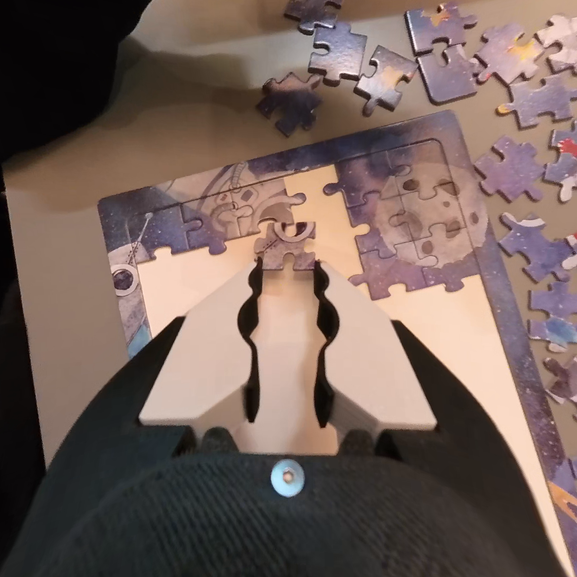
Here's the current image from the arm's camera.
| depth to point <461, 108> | 16.2 cm. |
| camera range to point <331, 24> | 16.5 cm. |
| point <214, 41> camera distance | 16.7 cm. |
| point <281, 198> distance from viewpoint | 16.0 cm. |
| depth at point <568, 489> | 14.6 cm. |
